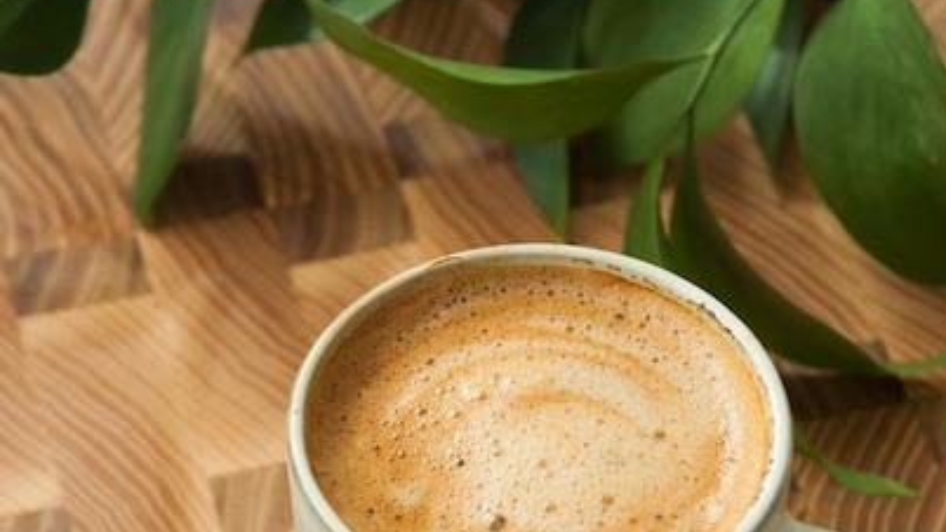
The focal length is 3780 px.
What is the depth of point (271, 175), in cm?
81.9
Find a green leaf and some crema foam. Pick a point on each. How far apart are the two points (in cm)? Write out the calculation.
Green leaf: pixel (493, 83), depth ~ 73.2 cm
Crema foam: pixel (540, 431), depth ~ 66.6 cm
Difference in the image plane ~ 7.0 cm
Depth difference = 73.2 - 66.6 = 6.6 cm
Total distance = sqrt(difference in the image plane**2 + depth difference**2) = sqrt(7.0**2 + 6.6**2) = 9.6 cm
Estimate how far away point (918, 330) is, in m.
0.791
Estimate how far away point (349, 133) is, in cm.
82.6
